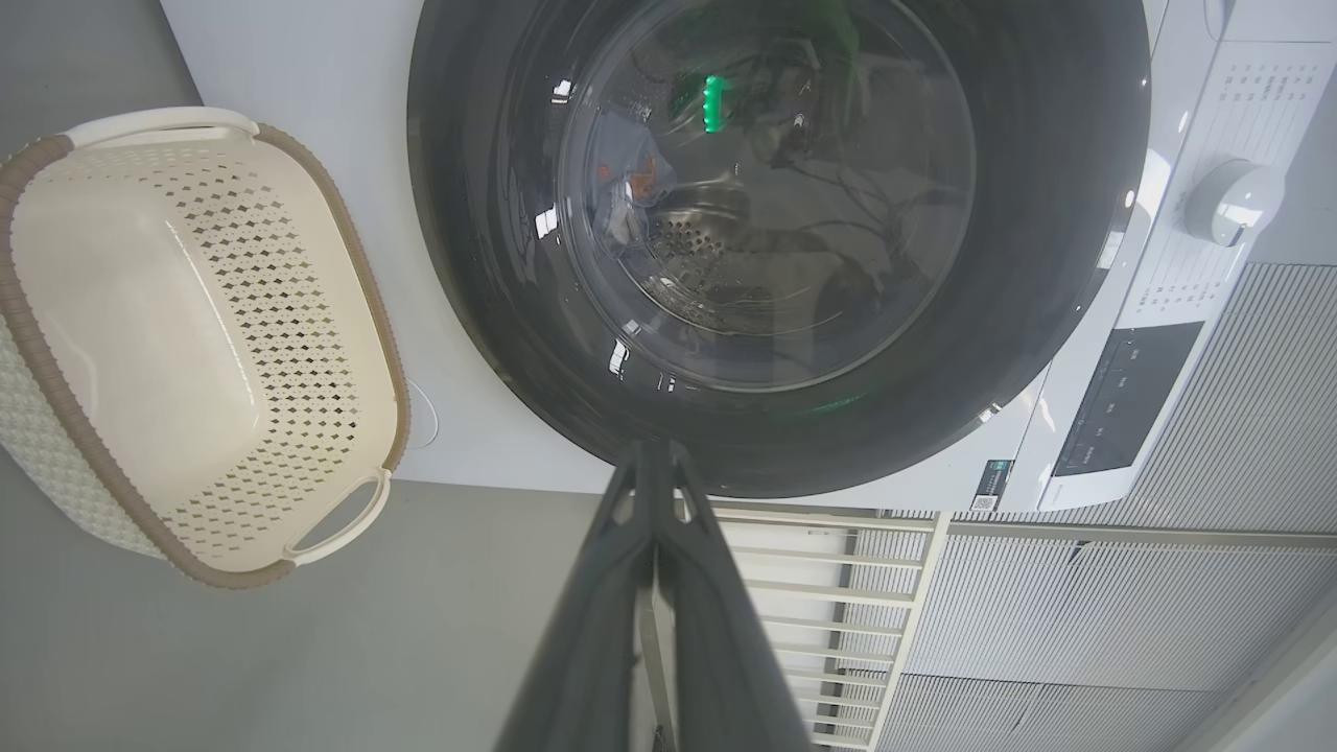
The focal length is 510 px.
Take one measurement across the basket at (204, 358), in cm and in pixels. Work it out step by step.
Real span: about 28.1 cm
Edges: (204, 108), (204, 583)
Apparent span = 583 - 108 = 475 px
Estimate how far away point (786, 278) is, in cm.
39.7
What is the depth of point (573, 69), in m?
0.33
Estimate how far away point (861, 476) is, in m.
0.41
